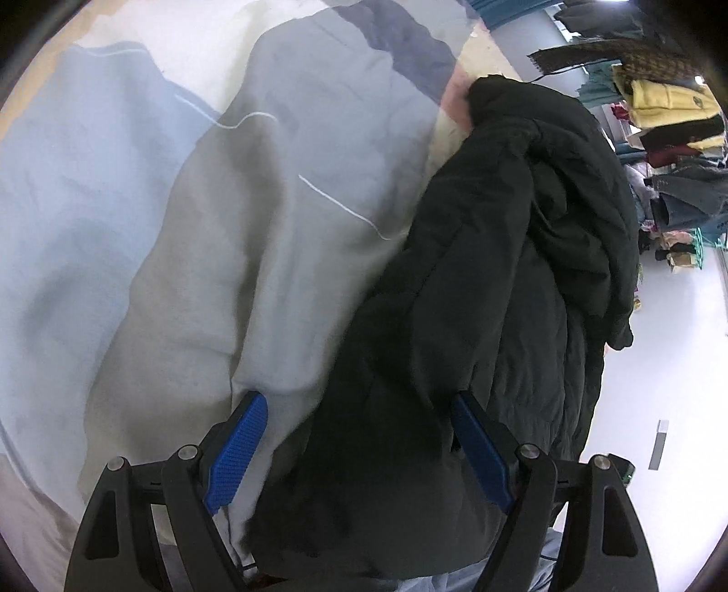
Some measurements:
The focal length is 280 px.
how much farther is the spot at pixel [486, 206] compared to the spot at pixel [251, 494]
Something like 2.9 centimetres.
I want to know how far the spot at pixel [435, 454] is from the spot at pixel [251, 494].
~8.7 centimetres
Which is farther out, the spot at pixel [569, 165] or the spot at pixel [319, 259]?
I'd go with the spot at pixel [569, 165].
